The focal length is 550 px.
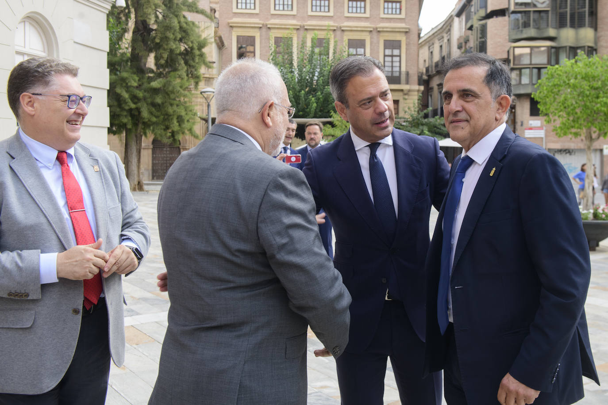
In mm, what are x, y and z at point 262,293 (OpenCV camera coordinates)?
(-144, 314, 1891)

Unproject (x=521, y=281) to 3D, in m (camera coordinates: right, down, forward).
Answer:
(0.82, 0.30, 2.06)

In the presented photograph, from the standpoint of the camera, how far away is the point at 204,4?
136 ft

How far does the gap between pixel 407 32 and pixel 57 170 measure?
43752mm

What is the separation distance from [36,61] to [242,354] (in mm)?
1577

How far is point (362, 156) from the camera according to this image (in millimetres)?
2756

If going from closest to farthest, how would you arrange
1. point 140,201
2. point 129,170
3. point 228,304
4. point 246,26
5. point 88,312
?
point 228,304
point 88,312
point 140,201
point 129,170
point 246,26

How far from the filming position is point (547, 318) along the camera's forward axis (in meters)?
1.91

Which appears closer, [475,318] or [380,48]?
[475,318]

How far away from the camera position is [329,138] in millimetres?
27516

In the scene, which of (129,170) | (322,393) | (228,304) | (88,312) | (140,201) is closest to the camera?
(228,304)

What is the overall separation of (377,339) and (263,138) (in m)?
1.16

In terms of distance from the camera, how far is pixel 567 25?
3638 cm

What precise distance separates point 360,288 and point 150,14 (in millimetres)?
23685

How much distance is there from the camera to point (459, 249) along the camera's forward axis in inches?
83.7

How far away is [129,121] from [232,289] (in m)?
24.0

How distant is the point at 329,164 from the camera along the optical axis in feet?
9.11

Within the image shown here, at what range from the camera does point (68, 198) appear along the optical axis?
2.38 metres

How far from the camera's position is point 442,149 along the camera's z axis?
1517 inches

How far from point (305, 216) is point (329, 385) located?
2626 mm

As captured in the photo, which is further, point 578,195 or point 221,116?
point 578,195

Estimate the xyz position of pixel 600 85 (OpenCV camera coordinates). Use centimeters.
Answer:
(1131, -447, 2089)

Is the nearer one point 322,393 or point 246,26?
point 322,393
